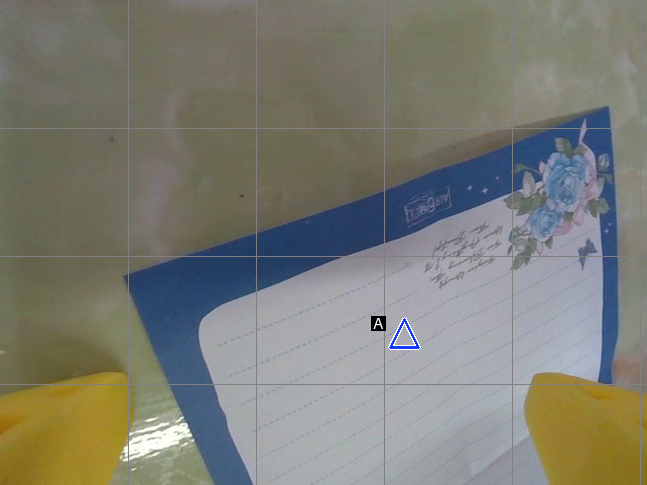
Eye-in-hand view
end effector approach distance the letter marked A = 28mm
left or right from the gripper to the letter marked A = right
